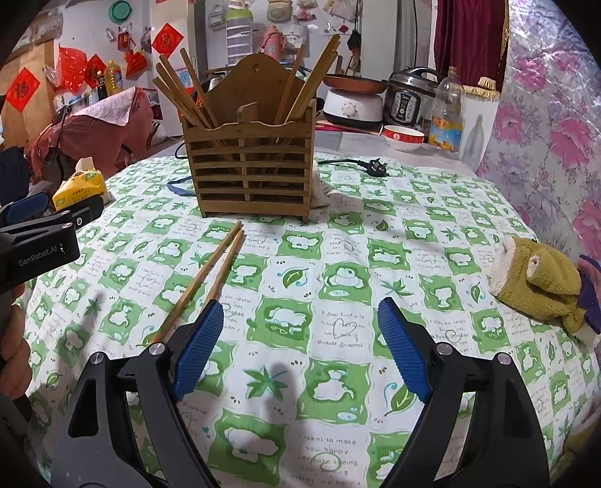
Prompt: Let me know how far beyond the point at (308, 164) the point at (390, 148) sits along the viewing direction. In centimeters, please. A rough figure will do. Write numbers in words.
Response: Thirty-five centimetres.

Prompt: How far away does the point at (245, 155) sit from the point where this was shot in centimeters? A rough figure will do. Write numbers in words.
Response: Twenty-three centimetres.

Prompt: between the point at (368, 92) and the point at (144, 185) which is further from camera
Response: The point at (368, 92).

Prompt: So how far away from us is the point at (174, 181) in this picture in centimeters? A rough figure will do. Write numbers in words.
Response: Thirty-six centimetres.

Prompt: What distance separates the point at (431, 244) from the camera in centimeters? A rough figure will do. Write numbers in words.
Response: Twenty-three centimetres.

